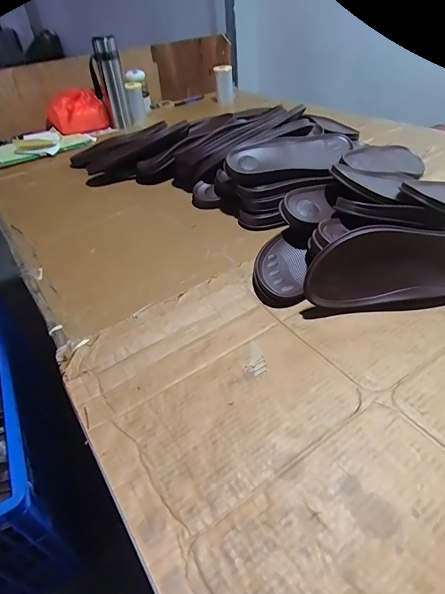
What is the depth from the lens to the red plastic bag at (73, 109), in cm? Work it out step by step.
Edge pixels: (46, 112), (106, 112)
Actual span across the view ≈ 18.7 cm
Apparent span = 106 − 46 = 60 px
Focal length ≈ 370 px
Distance = focal length × actual span / apparent span = 370 × 18.7 / 60 = 115.3 cm
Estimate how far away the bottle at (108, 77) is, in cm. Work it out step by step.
Edge pixels: (99, 36), (117, 129)
Actual span across the view ≈ 28.0 cm
Apparent span = √((117 − 99)² + (129 − 36)²) = 95 px
Distance = focal length × actual span / apparent span = 370 × 28.0 / 95 = 109.1 cm
